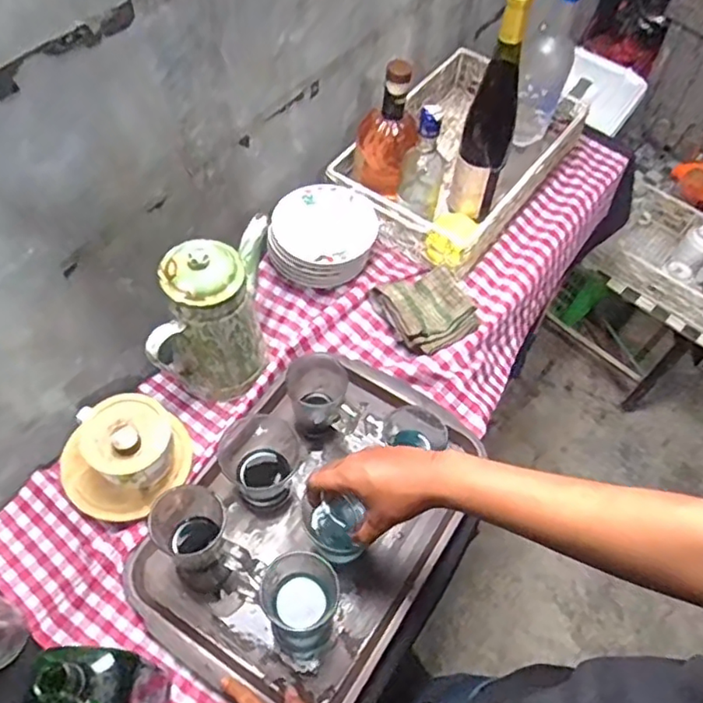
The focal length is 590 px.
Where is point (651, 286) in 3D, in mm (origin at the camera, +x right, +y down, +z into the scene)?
(686, -143, 1398)

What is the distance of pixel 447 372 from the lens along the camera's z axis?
2.716 ft

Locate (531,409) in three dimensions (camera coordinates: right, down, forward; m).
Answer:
(0.513, 0.171, 1.698)

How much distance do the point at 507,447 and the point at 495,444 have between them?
0.036m

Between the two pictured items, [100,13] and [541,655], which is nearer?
[100,13]

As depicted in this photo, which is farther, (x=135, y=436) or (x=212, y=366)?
(x=212, y=366)

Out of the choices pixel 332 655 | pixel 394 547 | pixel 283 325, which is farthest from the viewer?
pixel 283 325

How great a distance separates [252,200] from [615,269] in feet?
3.101

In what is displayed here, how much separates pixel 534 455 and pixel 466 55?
970 mm

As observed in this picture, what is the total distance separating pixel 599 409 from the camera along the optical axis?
1.766 meters

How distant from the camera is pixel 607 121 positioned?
5.188 ft

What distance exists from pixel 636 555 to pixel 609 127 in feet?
4.724

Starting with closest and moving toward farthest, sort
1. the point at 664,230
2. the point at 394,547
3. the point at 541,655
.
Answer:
1. the point at 394,547
2. the point at 541,655
3. the point at 664,230

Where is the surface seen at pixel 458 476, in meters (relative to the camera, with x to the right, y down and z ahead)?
(0.092, 0.110, 0.508)

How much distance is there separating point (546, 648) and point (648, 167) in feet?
4.176

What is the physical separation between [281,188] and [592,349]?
1.197 metres

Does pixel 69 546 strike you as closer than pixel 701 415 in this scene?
Yes

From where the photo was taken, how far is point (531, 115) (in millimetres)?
921

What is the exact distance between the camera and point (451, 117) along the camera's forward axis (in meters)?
1.155

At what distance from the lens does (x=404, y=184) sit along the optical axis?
882 millimetres

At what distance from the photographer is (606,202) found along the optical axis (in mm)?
1118

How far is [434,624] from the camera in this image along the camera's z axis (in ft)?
4.410

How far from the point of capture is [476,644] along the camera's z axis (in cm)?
131.1
